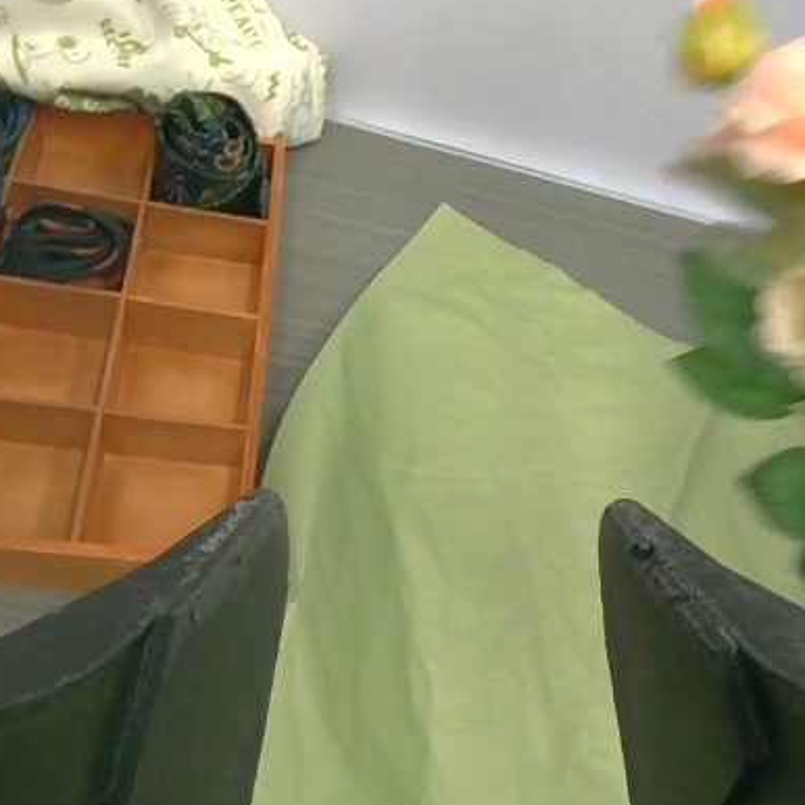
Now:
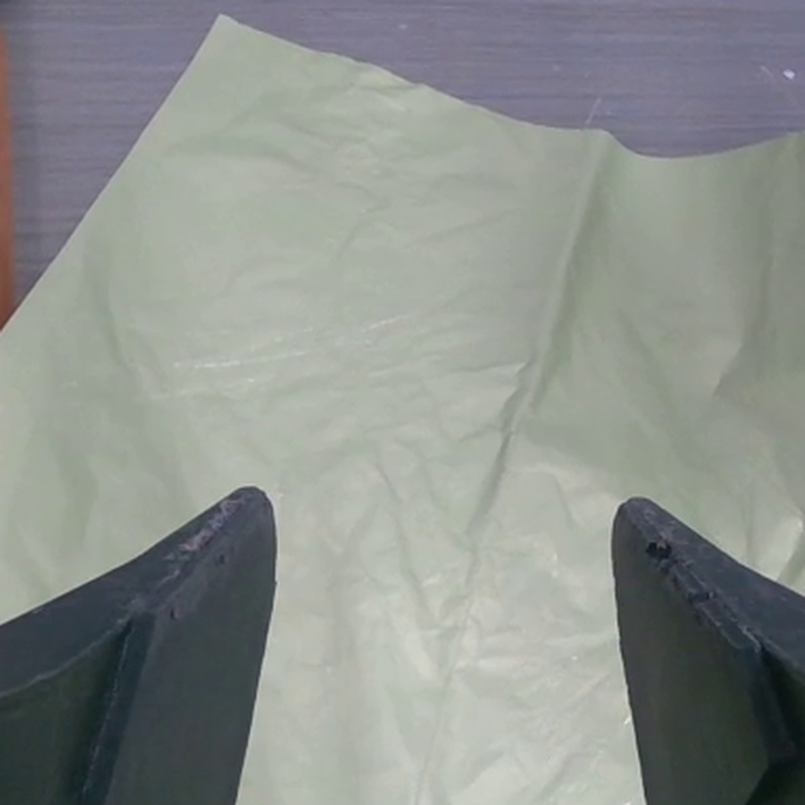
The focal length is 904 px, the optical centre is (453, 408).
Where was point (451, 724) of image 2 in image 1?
out of view
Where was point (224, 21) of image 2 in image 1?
[445, 208]
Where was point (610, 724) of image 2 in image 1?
out of view
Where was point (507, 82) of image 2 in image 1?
[653, 303]
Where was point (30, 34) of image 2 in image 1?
[296, 183]
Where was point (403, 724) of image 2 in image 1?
[524, 796]
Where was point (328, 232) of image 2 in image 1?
[506, 386]
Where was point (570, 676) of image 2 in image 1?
hidden
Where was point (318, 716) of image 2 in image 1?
[456, 772]
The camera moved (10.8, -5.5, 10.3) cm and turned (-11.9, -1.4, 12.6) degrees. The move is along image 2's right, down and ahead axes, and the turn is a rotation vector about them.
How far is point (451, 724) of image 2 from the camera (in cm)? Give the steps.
Same point in image 1: out of view, so can't triangulate
Estimated depth: about 42.6 cm
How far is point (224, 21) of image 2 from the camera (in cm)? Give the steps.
Same point in image 1: (445, 208)
Lens distortion: small
With the camera's turn undone = (445, 208) rotated by (11.9, 1.4, -12.6) degrees = (399, 5)
Disparity in x = 399 - 224 = 175 px
Pixels from centre = 399 - 453 = -54 px
Depth = (focal length * move right - pixels from centre * move ahead) / disparity = (904 * 10.8 - (-54) * 10.3) / 175 = (9763.2 - (-556.2)) / 175 = 10319.4 / 175 = 59.0 cm
